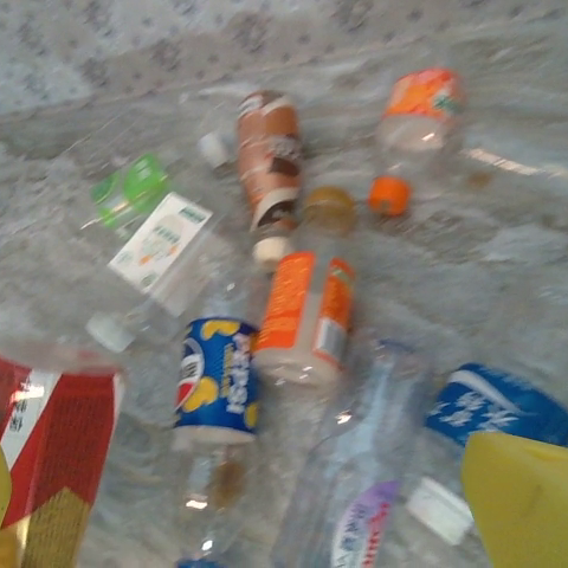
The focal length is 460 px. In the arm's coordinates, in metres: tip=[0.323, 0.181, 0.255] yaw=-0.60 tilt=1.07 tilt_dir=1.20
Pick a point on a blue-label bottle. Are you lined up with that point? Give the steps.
Blue-label bottle: at (217, 379)
Where the gripper would land if lowered straight down: (381, 535)
Gap right in the picture ≈ -0.086 m
Gap up in the picture ≈ 0.095 m
Picture right, in the arm's axes = (cos(yaw), sin(yaw)) = (cos(-0.60), sin(-0.60)) = (0.825, -0.565)
Picture up, in the arm's axes = (-sin(yaw), cos(yaw)) = (0.565, 0.825)
Move = gap right × picture right + gap up × picture up = -0.086 × (0.825, -0.565) + 0.095 × (0.565, 0.825) = (-0.017, 0.127) m
New position = tip + move = (0.323, 0.181) + (-0.017, 0.127) = (0.306, 0.308) m
Distance to move = √((-0.017)² + 0.127²) = 0.128 m
Lined up (within 0.02 m)? 0.128 ≥ 0.02, so no
